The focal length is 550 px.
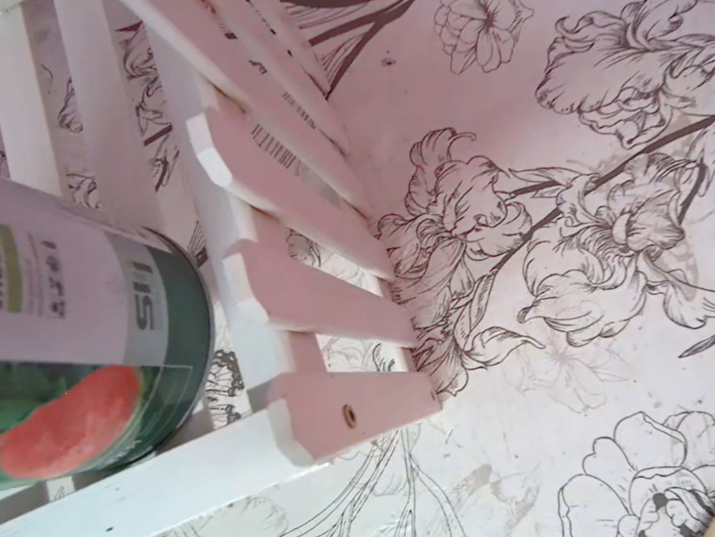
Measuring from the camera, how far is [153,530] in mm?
156

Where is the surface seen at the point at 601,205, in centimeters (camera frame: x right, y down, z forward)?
(13.0, -3.1, 27.3)

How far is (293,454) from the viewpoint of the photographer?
0.135m

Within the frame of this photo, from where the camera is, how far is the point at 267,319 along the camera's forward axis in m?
0.139

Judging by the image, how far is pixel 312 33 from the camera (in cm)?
35.1

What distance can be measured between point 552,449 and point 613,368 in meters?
0.050

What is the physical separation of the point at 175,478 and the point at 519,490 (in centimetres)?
17.7

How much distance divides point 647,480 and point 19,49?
311 mm

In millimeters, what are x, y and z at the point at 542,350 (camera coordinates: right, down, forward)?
(97, 40, 271)

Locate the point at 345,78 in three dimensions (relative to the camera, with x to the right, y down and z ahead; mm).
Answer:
(-4, -106, 338)

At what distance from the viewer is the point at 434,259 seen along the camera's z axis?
300mm

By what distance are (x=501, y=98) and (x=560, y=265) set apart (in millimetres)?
95

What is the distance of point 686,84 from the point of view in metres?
0.268

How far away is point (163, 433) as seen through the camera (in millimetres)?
156

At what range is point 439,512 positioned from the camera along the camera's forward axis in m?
0.276

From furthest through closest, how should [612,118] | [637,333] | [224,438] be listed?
1. [612,118]
2. [637,333]
3. [224,438]

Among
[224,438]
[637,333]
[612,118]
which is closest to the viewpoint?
[224,438]

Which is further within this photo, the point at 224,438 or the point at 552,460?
the point at 552,460

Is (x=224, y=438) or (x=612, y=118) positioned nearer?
(x=224, y=438)

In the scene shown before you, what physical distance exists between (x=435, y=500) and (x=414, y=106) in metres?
0.204

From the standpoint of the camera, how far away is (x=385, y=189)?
0.317 metres

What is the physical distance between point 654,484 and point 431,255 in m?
0.157
